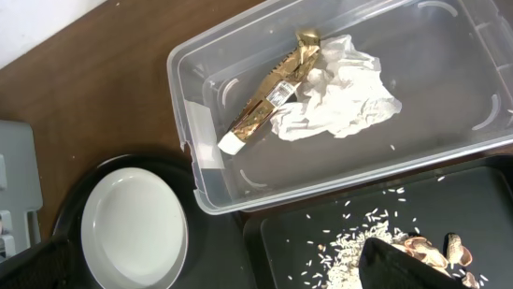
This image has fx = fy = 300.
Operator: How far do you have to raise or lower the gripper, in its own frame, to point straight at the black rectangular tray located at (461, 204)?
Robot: down by 4.3 inches
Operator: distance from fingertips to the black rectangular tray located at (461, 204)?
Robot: 12.5 inches
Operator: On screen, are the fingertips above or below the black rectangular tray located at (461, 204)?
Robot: below
